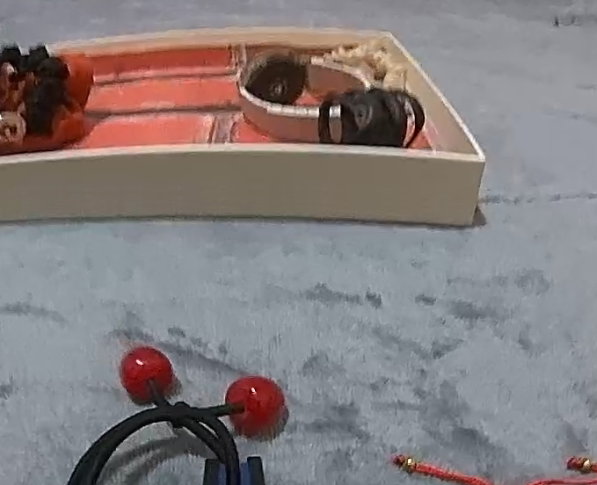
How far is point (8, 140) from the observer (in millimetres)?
282

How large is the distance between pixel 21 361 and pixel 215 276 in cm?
7.6

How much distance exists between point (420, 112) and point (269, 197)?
0.272 ft

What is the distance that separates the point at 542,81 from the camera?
1.479ft

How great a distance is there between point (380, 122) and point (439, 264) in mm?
69

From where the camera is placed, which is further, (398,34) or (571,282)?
(398,34)

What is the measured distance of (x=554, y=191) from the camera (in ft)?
0.889

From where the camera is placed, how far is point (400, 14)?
0.682 metres

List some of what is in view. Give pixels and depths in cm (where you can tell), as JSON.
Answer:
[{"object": "cream tray", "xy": [156, 196], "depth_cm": 22.6}, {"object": "black hair tie", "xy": [128, 478]}]

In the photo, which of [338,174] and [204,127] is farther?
[204,127]

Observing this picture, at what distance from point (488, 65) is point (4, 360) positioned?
1.568 ft

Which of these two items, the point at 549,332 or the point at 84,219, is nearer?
the point at 549,332

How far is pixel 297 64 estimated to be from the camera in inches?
12.61

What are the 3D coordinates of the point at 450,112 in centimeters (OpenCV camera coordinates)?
(7.9, -6.9, 26.8)

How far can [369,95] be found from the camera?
0.797ft

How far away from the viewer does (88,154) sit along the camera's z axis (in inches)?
8.46

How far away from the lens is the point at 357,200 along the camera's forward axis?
0.230 meters

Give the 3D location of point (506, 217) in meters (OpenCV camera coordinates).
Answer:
(0.098, -0.015, 0.245)
